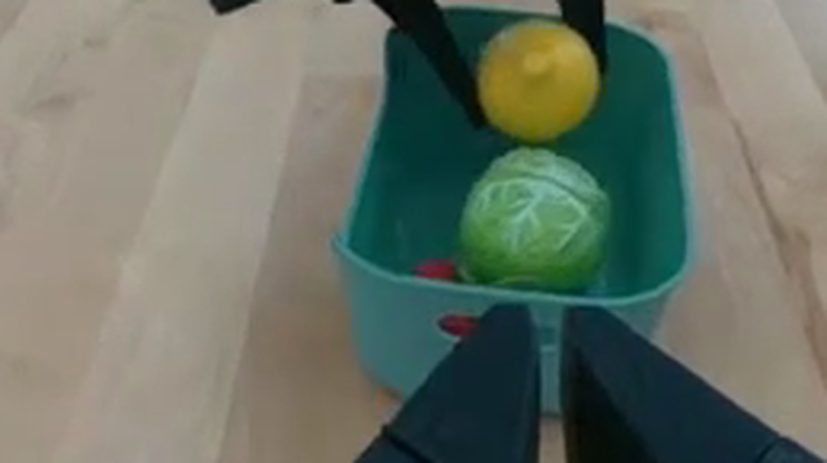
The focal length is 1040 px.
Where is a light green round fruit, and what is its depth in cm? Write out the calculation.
Position in the image: (534, 218)
Edges: (465, 213), (608, 226)
Size in the image = √((608 − 465)² + (226 − 213)²) = 144 px
Physical size ≈ 4.6 cm
Depth = focal length × physical size / size in the image = 1040 × 4.6 / 144 = 33.2 cm
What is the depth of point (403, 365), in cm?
30.3
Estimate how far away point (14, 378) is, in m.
0.308
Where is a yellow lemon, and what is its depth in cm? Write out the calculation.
Position in the image: (534, 71)
Edges: (479, 93), (595, 70)
Size in the image = √((595 − 479)² + (93 − 70)²) = 118 px
Physical size ≈ 3.9 cm
Depth = focal length × physical size / size in the image = 1040 × 3.9 / 118 = 34.4 cm
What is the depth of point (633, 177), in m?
0.376
